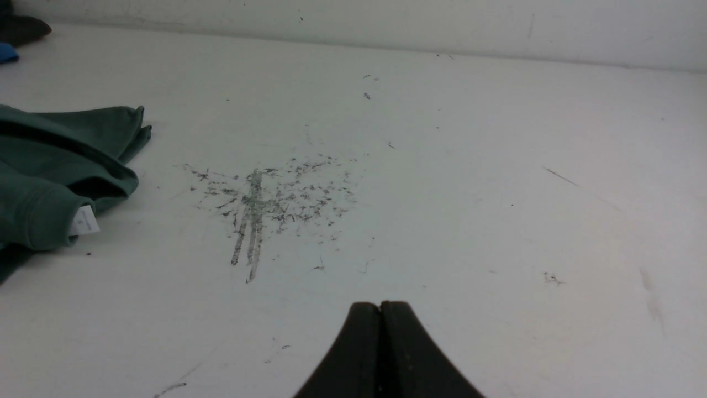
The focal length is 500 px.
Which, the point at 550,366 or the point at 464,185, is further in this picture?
the point at 464,185

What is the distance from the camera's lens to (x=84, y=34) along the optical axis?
2.463 feet

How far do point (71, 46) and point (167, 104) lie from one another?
0.264 metres

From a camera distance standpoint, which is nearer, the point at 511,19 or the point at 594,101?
the point at 594,101

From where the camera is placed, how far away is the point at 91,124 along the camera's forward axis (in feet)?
1.608

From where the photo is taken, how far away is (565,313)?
0.324m

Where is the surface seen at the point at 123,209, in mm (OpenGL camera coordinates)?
(-189, -1, -395)

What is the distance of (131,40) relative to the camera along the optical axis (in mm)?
737

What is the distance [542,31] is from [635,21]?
0.411ft

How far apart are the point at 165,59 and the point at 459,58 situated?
1.353 feet

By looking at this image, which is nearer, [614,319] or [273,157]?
[614,319]

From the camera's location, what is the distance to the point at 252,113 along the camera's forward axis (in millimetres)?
554

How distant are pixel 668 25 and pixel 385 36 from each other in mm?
400

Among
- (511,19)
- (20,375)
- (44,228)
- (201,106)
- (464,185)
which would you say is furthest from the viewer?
(511,19)

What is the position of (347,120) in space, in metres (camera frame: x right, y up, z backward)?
(-0.018, 0.096, -0.549)

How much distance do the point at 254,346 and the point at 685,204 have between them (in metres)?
0.385

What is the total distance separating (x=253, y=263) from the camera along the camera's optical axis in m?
0.350

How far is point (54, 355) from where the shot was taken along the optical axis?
0.280 meters

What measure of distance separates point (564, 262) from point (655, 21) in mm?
526

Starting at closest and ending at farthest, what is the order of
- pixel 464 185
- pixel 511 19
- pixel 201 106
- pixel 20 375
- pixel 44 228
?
pixel 20 375, pixel 44 228, pixel 464 185, pixel 201 106, pixel 511 19

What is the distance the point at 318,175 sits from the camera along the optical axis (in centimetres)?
45.2

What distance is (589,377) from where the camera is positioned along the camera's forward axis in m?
0.283

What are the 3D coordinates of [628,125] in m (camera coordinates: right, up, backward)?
(0.300, 0.094, -0.573)
